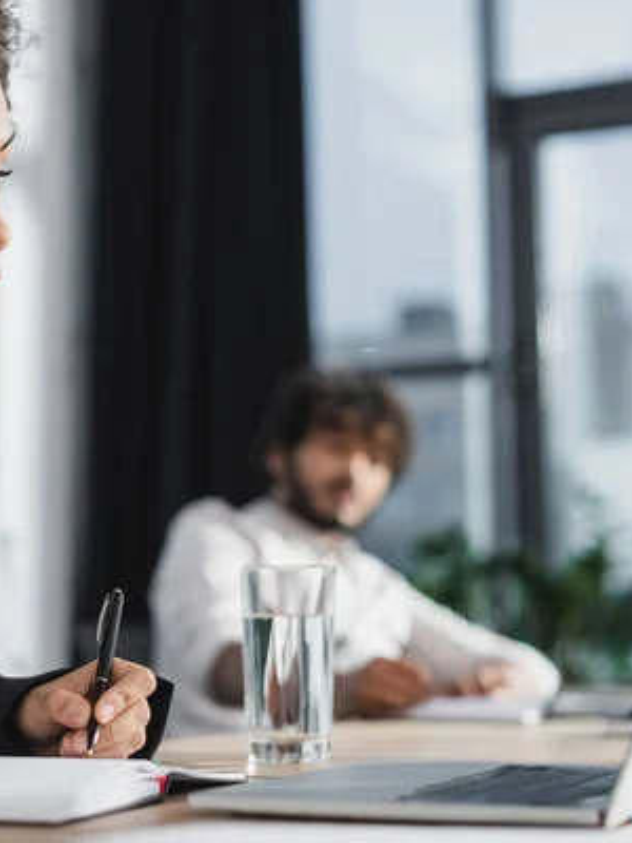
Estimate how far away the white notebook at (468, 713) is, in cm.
228.8
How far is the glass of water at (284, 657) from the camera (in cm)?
142.2
